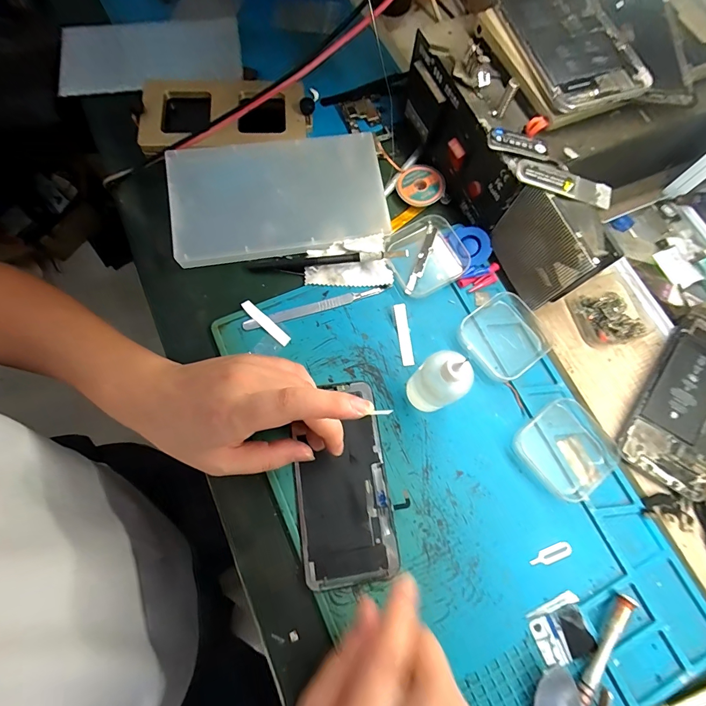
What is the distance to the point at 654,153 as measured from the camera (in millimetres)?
326

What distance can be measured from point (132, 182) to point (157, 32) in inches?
6.43

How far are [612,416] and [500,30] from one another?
0.312 meters

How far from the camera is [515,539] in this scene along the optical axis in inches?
10.81

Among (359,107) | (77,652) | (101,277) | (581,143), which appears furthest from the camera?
(101,277)

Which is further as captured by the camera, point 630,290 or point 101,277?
point 101,277

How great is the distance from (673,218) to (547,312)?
0.168 m

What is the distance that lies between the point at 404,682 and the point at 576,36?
0.420m

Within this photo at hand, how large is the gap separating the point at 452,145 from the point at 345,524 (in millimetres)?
312

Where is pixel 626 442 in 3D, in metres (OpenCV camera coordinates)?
(0.217, 0.071, 0.295)

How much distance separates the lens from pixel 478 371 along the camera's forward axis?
30.9 centimetres

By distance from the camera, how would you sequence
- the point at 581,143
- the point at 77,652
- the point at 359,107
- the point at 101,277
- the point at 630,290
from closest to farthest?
the point at 77,652, the point at 581,143, the point at 630,290, the point at 359,107, the point at 101,277

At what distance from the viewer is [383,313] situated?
1.051 ft

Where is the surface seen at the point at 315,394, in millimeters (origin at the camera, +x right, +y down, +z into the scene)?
(-21, 24, 212)

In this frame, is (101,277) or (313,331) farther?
(101,277)

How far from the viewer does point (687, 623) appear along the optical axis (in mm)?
262

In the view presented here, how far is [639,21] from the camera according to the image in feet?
0.929

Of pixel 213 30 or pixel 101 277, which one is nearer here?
pixel 213 30

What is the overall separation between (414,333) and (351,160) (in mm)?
164

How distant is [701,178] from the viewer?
1.105 feet

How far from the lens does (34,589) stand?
0.752 ft

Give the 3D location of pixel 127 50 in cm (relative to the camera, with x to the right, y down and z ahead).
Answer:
(-25.1, -33.7, 41.3)

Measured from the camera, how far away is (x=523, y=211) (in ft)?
0.945
